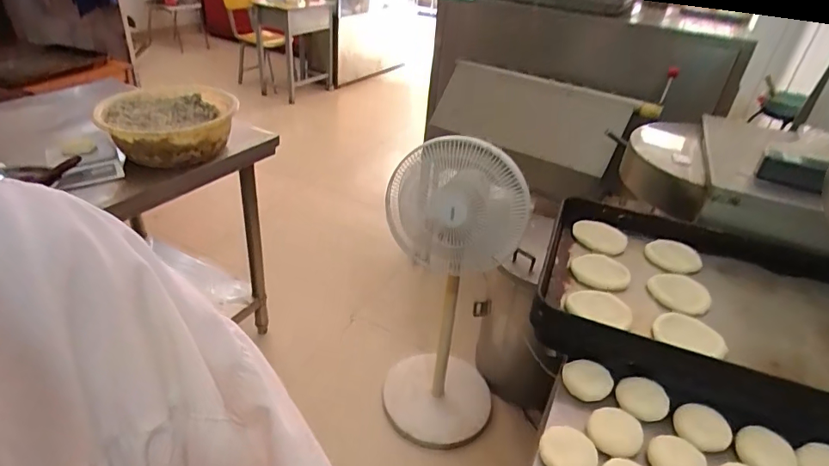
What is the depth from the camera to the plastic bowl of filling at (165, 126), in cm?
132.7
